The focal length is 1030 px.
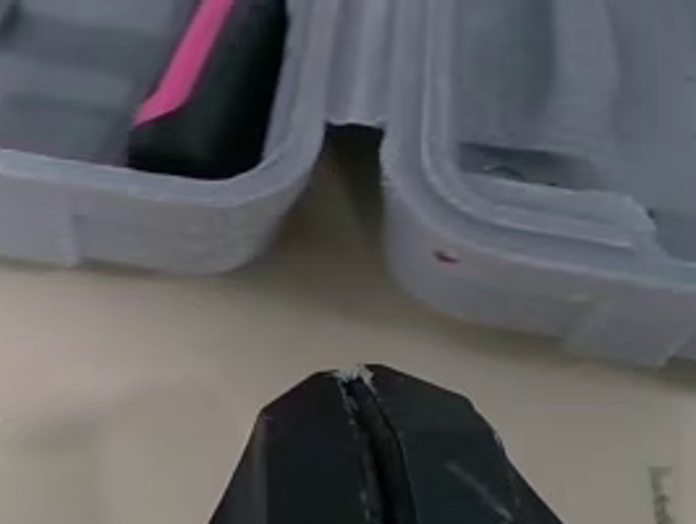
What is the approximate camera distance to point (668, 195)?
15.1cm

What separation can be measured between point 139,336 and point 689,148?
0.281 feet

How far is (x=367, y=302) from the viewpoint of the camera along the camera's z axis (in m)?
0.14

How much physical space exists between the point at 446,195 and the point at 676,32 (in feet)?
0.24

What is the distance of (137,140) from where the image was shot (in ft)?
0.41

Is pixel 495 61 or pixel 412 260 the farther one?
pixel 495 61

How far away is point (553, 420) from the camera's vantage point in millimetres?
132

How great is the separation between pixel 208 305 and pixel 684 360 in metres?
0.06

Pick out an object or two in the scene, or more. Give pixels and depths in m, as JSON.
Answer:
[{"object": "tool case", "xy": [74, 208], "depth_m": 0.119}]

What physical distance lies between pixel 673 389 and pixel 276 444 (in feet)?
0.25

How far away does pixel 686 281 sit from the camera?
0.12 meters

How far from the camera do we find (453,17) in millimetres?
144

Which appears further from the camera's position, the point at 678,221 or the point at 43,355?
the point at 678,221

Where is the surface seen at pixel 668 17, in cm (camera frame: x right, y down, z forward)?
(5.2, -4.0, 17.6)

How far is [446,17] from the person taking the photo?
0.14 m

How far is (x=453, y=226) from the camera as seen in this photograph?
0.12 metres

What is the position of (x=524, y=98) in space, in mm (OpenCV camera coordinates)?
(26, -24, 155)

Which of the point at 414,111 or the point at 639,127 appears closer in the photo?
the point at 414,111
